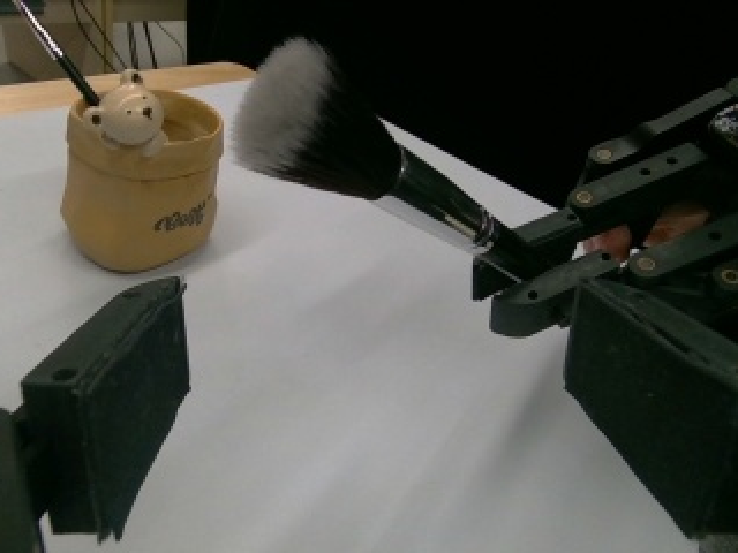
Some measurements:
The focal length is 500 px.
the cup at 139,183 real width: 7 cm
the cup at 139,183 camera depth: 24 cm
